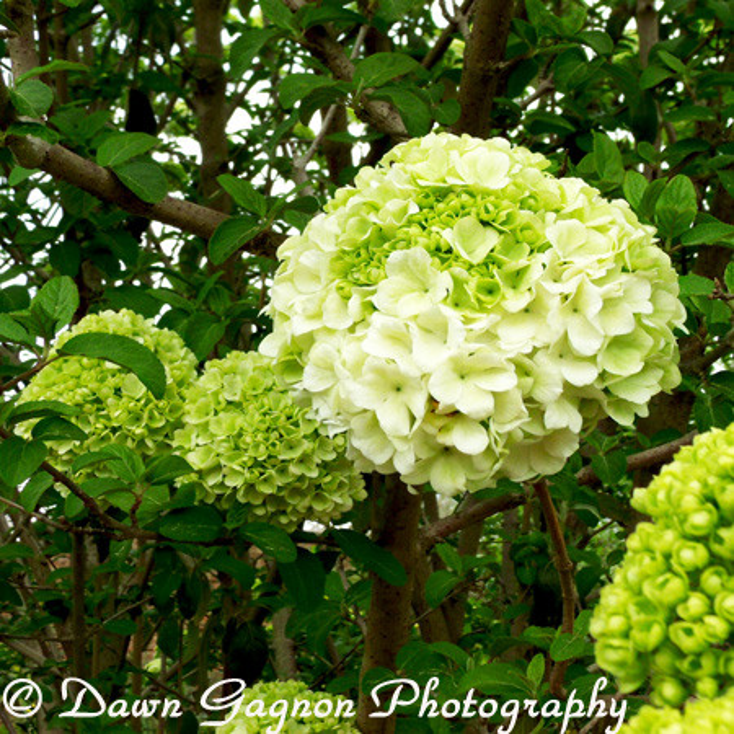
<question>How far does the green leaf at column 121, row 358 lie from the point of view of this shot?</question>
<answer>About 69.4 cm.</answer>
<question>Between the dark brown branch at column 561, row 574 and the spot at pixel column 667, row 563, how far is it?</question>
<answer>About 17.2 cm.</answer>
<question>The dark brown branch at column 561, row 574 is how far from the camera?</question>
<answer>About 67.0 cm.</answer>
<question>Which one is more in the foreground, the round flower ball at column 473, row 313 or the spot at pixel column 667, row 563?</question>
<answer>The spot at pixel column 667, row 563.</answer>
